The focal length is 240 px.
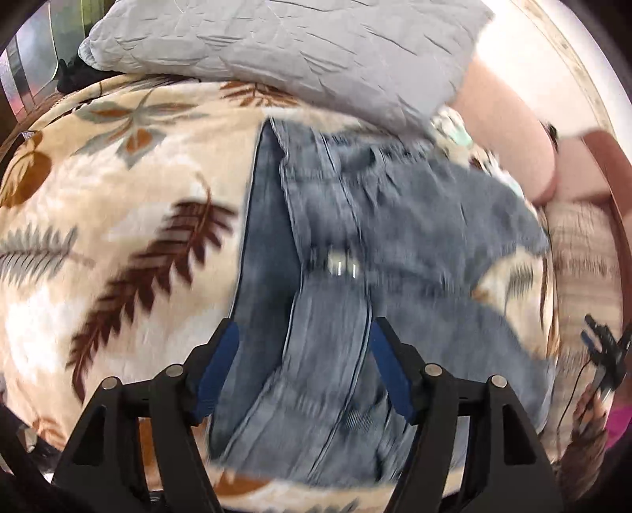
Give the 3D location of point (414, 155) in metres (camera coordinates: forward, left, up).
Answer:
(0.298, -0.156, 0.146)

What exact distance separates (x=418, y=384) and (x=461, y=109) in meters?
0.587

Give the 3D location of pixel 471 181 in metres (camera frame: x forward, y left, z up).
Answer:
(0.325, -0.282, 0.130)

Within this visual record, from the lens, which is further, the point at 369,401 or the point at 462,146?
the point at 462,146

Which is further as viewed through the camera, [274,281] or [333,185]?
[333,185]

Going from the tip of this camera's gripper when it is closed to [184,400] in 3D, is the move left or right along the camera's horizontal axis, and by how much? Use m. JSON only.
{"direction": "left", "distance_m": 0.038}

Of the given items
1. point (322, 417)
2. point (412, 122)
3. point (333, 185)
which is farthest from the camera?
point (412, 122)

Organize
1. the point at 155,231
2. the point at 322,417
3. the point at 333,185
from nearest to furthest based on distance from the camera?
the point at 322,417
the point at 155,231
the point at 333,185

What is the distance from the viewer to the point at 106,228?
163mm

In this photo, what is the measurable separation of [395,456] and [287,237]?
0.710ft

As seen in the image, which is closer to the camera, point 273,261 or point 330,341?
point 330,341

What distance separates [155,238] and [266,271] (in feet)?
0.326

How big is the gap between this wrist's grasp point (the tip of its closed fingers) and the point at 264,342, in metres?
0.049

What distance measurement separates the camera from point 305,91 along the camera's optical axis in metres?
0.263

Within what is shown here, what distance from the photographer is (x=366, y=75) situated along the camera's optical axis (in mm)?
231

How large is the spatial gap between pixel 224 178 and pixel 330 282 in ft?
0.455

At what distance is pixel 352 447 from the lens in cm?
14.4

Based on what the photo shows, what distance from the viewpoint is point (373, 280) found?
7.90 inches

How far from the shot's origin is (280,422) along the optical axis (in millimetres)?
143

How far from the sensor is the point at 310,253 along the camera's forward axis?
0.639ft

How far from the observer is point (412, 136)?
30.7cm

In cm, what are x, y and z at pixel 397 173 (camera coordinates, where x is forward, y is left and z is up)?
(26.9, -11.4, 10.3)

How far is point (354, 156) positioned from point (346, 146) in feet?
0.062

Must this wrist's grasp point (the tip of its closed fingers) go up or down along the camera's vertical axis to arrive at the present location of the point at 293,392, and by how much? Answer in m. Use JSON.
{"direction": "down", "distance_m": 0.060}

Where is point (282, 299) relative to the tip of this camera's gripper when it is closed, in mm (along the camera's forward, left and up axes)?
(48, 16, 4)

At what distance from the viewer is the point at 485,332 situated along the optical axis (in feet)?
0.691

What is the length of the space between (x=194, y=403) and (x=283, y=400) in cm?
10.7
